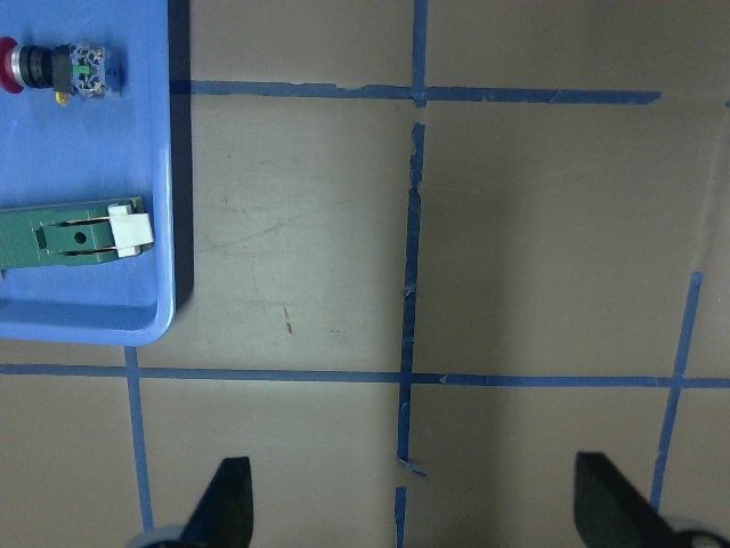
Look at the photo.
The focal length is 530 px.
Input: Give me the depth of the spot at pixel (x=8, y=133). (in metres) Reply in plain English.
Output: Estimated at 0.411 m.
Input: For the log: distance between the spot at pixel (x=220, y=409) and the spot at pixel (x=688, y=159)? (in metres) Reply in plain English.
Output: Straight line: 0.443 m.
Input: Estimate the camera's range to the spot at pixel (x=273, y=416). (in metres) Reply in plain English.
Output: Depth: 0.476 m.
